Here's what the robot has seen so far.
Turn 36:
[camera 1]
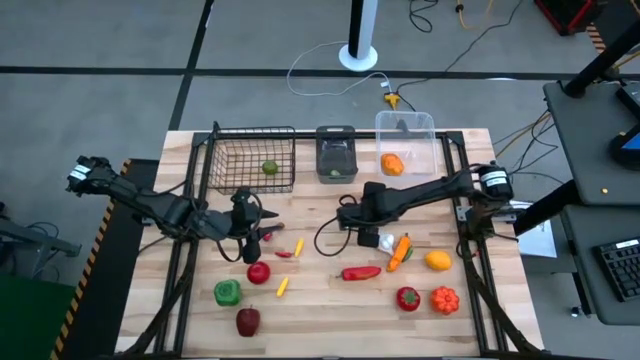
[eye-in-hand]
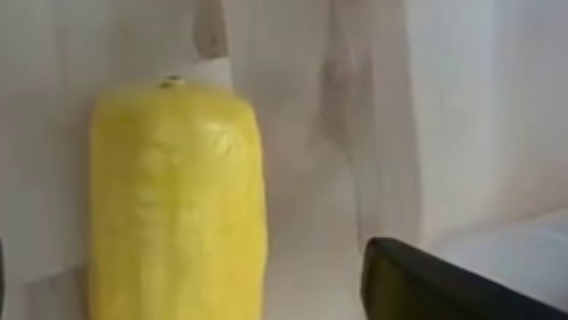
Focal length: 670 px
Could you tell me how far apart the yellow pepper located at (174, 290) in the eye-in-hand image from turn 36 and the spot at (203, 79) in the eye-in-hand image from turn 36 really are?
around 5.5 centimetres

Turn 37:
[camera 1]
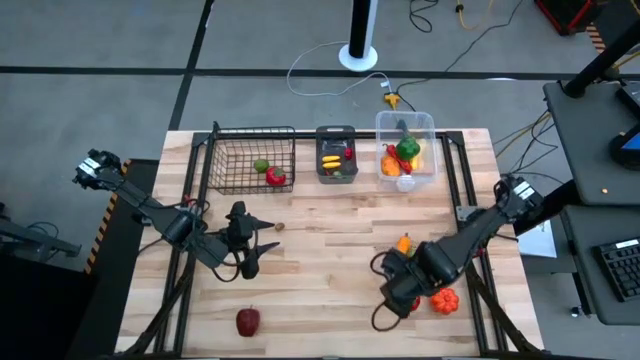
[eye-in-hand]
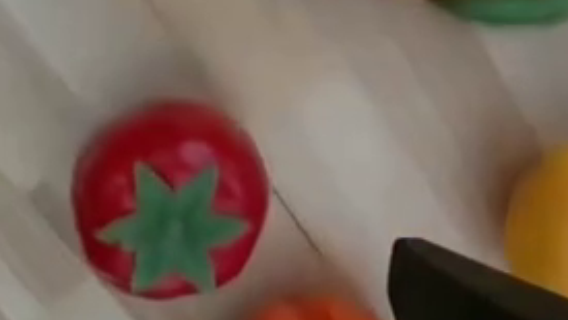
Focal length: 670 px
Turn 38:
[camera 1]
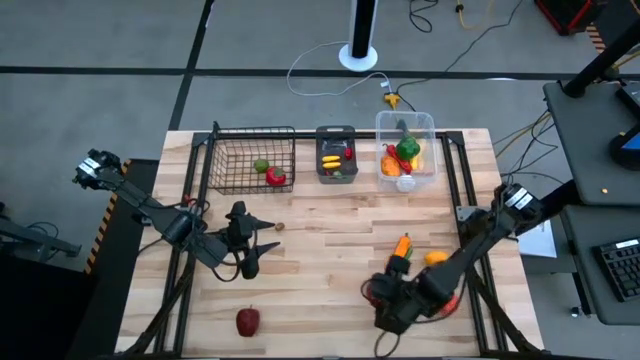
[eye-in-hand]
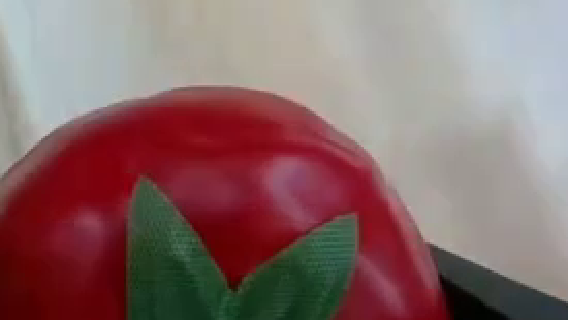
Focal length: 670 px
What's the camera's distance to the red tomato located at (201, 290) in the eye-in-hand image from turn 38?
around 7.1 centimetres

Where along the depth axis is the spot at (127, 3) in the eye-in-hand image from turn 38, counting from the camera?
around 19.5 centimetres

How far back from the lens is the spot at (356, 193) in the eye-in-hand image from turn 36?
around 20.3 centimetres

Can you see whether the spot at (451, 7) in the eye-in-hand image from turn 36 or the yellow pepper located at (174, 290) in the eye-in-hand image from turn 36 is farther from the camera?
the spot at (451, 7) in the eye-in-hand image from turn 36

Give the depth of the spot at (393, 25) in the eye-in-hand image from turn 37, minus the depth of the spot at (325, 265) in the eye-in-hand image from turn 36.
5.4 centimetres

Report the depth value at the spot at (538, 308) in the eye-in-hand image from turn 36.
around 8.7 centimetres

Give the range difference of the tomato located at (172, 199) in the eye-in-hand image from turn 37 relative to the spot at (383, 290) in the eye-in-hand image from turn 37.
around -9.3 centimetres

